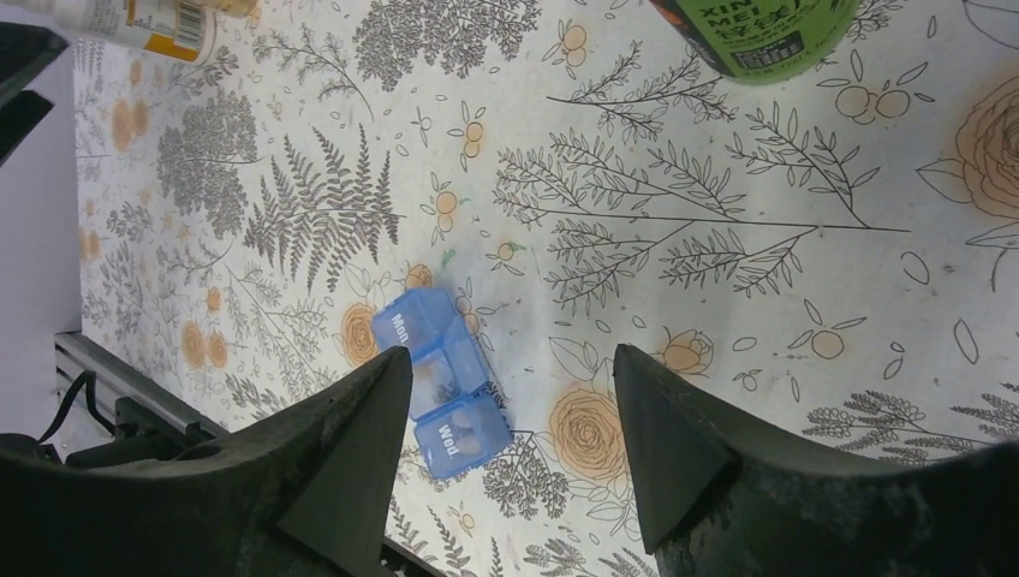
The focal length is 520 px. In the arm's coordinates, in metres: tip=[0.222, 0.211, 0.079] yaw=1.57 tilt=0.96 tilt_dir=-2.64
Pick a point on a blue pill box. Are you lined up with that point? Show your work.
Blue pill box: pixel (462, 432)
Going straight down, the gripper lands at: (620, 327)
Gap right in the picture: about -0.065 m
Gap up in the picture: about -0.049 m
Picture right, in the arm's axes = (cos(yaw), sin(yaw)) = (cos(1.57), sin(1.57)) = (0.001, 1.000)
Picture up, in the arm's axes = (-sin(yaw), cos(yaw)) = (-1.000, 0.001)
Move = gap right * picture right + gap up * picture up = -0.065 * (0.001, 1.000) + (-0.049) * (-1.000, 0.001) = (0.049, -0.065) m
New position = tip + move = (0.222, 0.211) + (0.049, -0.065) = (0.271, 0.146) m
Length of the move = sqrt(0.049^2 + (-0.065)^2) = 0.081 m
Lined up (within 0.02 m)? 0.081 >= 0.02, so no
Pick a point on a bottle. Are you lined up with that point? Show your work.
Bottle: pixel (758, 39)
Going straight down, the gripper lands at: (620, 327)
Gap right in the picture: about 0.059 m
Gap up in the picture: about 0.086 m
Picture right, in the arm's axes = (cos(yaw), sin(yaw)) = (cos(1.57), sin(1.57)) = (0.001, 1.000)
Picture up, in the arm's axes = (-sin(yaw), cos(yaw)) = (-1.000, 0.001)
Move = gap right * picture right + gap up * picture up = 0.059 * (0.001, 1.000) + 0.086 * (-1.000, 0.001) = (-0.086, 0.059) m
New position = tip + move = (0.222, 0.211) + (-0.086, 0.059) = (0.136, 0.270) m
Length of the move = sqrt((-0.086)^2 + 0.059^2) = 0.104 m
Lined up (within 0.02 m)? 0.104 >= 0.02, so no
